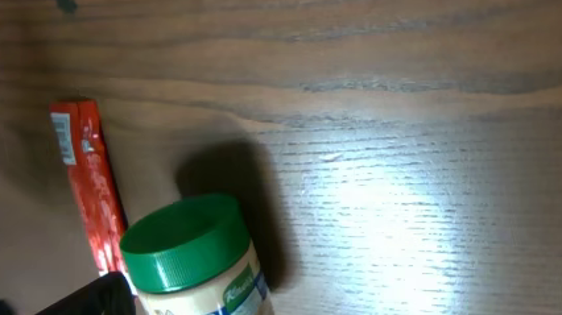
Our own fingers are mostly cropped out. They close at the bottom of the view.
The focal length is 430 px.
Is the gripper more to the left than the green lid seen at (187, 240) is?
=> no
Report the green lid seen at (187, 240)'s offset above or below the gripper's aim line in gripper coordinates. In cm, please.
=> down: 6.0 cm
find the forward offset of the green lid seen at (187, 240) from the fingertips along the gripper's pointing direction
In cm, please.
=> 10.0 cm
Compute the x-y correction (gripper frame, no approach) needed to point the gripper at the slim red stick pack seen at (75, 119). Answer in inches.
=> left: 6.4 in and down: 0.9 in
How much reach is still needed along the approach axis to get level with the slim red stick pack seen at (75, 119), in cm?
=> 17.2 cm
